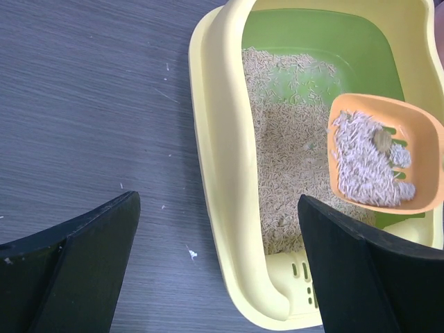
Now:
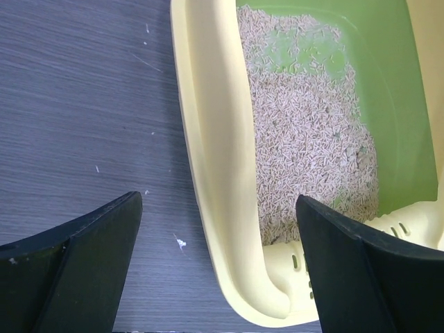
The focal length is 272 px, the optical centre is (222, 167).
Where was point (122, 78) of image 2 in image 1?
[145, 108]
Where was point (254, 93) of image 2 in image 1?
[258, 121]
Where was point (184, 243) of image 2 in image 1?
[196, 254]
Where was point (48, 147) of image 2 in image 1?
[81, 166]
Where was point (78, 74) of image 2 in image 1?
[108, 105]
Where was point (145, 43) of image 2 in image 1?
[165, 79]
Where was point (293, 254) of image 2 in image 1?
[293, 263]
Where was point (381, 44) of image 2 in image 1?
[371, 79]
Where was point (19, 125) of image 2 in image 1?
[58, 147]
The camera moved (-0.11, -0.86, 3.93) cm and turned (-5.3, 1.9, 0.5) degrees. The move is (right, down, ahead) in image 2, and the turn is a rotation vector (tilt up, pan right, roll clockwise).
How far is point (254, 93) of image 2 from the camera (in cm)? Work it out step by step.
Same point in image 1: (258, 121)
Lens distortion: small
Without the rotation = (258, 121) rotated by (5.3, -1.9, -0.5) degrees = (249, 95)
Parallax in x = 249 - 254 = -5 px, too small to triangulate
Estimated depth ≈ 32.1 cm
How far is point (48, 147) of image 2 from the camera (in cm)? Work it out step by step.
Same point in image 1: (81, 166)
Lens distortion: small
Without the rotation = (81, 166) rotated by (5.3, -1.9, -0.5) degrees = (69, 142)
Parallax in x = 69 - 48 = 21 px
Pixels from centre = 69 - 222 = -153 px
Depth = (focal length * move right - pixels from centre * move ahead) / parallax = (272 * (-0.11) - (-153) * 3.93) / 21 = (-29.92 - (-601.29)) / 21 = 571.37 / 21 = 27.2 cm
